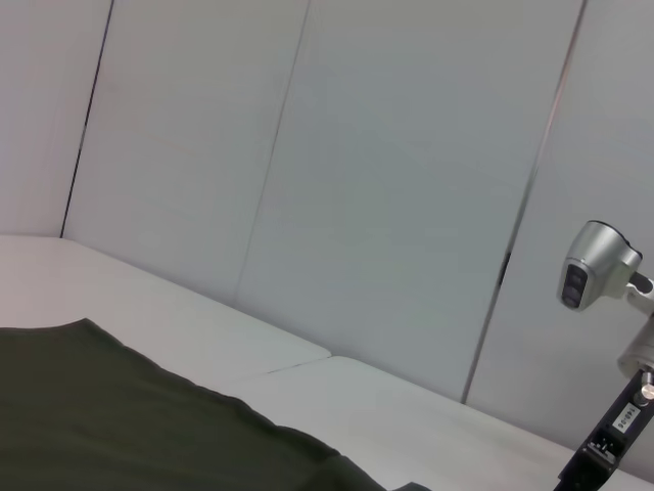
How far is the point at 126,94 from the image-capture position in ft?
3.624

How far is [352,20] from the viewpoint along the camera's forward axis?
915 mm

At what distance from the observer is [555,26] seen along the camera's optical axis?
786mm

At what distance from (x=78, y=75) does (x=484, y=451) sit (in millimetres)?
901

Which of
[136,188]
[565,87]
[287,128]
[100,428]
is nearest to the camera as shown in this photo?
[100,428]

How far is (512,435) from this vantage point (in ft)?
2.443

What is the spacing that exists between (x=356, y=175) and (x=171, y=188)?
0.343 meters

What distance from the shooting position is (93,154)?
1.132 metres

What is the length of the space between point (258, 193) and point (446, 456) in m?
0.519

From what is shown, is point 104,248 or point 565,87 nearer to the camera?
point 565,87

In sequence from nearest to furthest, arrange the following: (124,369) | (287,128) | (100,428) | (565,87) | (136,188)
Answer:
(100,428), (124,369), (565,87), (287,128), (136,188)

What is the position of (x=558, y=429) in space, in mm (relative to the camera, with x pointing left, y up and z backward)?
(-293, -220, -773)

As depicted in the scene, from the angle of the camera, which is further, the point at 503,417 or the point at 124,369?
the point at 503,417

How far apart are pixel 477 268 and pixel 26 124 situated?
759 millimetres

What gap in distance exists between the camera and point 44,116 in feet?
3.478

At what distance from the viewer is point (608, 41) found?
0.758 metres

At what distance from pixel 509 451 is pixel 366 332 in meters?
0.270

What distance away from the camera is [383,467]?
55.4 cm

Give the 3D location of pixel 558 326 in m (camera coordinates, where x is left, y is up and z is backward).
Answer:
(-0.296, -0.095, -0.778)

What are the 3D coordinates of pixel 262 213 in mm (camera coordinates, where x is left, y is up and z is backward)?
(91, 58, -980)

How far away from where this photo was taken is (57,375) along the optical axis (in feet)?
1.828

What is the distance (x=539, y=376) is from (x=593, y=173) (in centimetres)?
26.0
